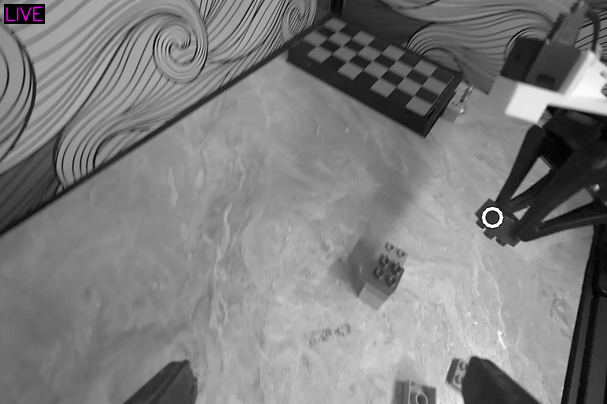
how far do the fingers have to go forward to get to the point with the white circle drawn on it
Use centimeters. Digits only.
18.3
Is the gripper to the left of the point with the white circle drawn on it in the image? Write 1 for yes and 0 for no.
1
